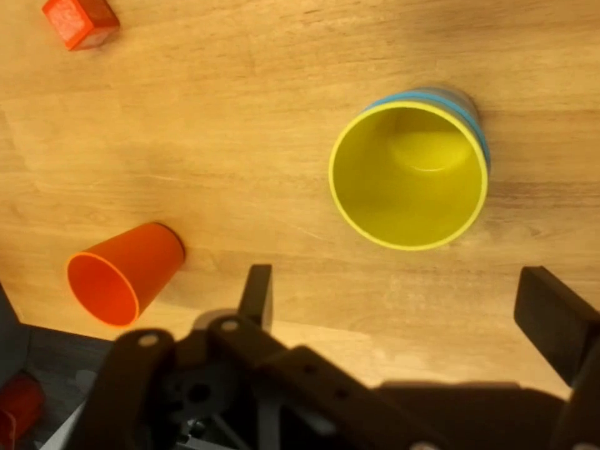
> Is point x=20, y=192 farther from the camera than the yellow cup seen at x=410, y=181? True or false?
true
